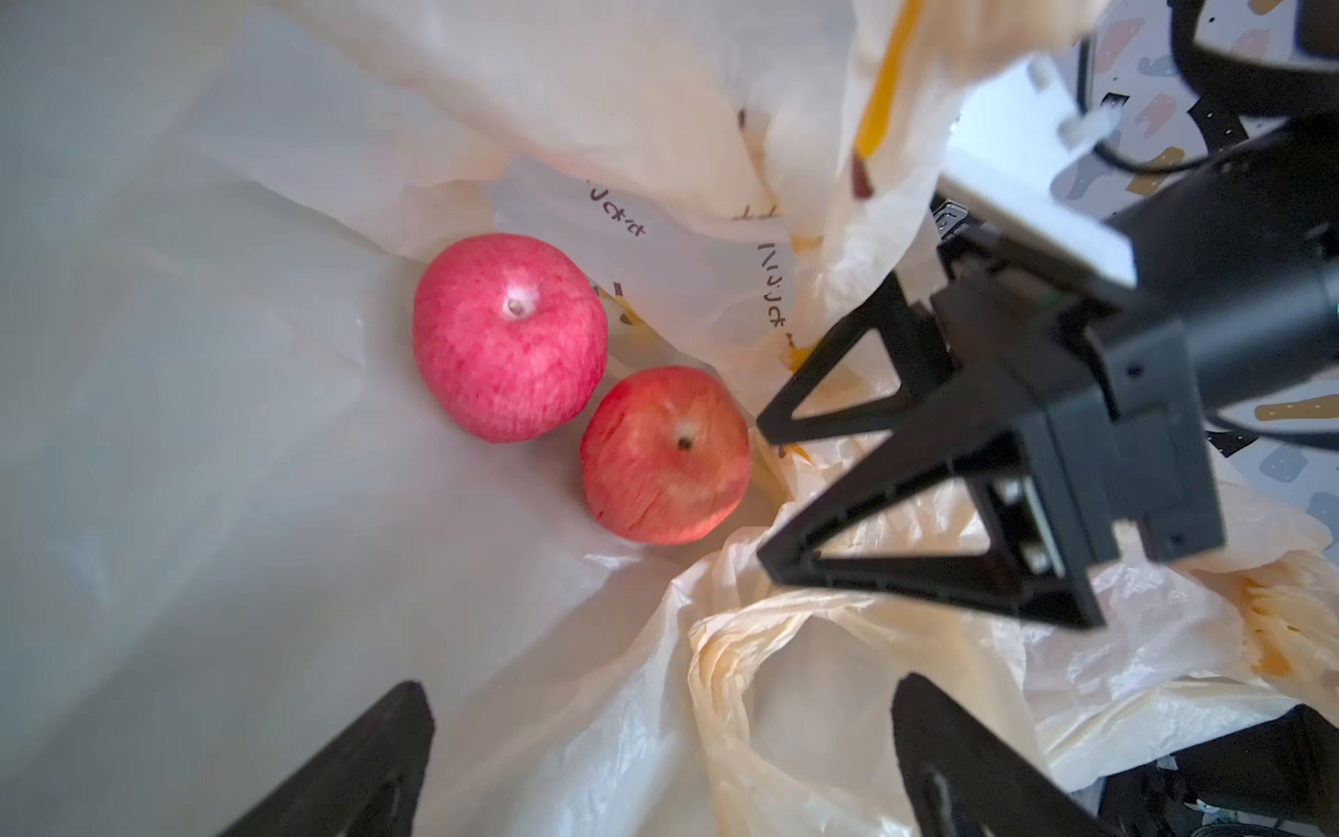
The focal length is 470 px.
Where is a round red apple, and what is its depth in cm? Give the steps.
Position in the image: (509, 312)
Edge pixels: (425, 380), (591, 288)
Size in the image = √((591 - 425)² + (380 - 288)²) = 190 px
True size ≈ 6.9 cm
Depth = focal length · true size / size in the image = 470 · 6.9 / 190 = 17.1 cm
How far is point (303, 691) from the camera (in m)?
0.16
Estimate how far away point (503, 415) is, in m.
0.17
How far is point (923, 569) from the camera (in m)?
0.13
